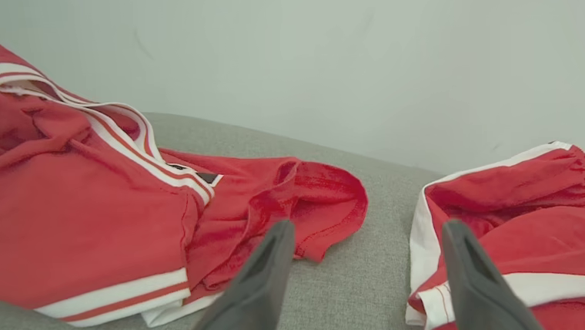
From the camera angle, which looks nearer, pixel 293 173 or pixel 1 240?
pixel 1 240

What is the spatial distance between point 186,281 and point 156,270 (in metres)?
0.015

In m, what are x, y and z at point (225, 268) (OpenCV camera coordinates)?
(-0.037, 0.058, 0.217)

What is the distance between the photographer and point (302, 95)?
1.927 ft

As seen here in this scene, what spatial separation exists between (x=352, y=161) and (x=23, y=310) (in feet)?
0.950

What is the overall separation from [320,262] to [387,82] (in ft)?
1.306

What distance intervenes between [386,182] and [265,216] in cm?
16.3

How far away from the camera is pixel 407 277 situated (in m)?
0.241

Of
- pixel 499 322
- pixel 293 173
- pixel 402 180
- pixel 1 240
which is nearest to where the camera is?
pixel 499 322

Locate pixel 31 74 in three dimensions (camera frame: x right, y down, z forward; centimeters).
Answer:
(-16.1, -5.6, 26.6)

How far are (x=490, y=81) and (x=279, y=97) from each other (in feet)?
1.057

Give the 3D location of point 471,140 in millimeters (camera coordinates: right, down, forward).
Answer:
(291, -42, 584)

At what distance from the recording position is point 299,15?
0.540 m

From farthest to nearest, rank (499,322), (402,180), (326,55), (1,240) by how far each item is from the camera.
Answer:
(326,55) → (402,180) → (1,240) → (499,322)

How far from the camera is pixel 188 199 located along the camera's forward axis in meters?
0.223

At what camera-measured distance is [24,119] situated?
0.814 ft

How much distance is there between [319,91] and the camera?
22.90 inches

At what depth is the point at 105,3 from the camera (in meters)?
0.569

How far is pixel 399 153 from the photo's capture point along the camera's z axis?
608 mm

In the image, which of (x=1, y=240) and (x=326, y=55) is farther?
(x=326, y=55)

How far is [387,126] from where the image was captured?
59.2cm

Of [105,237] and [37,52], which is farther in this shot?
[37,52]

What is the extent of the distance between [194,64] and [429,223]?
0.448 metres
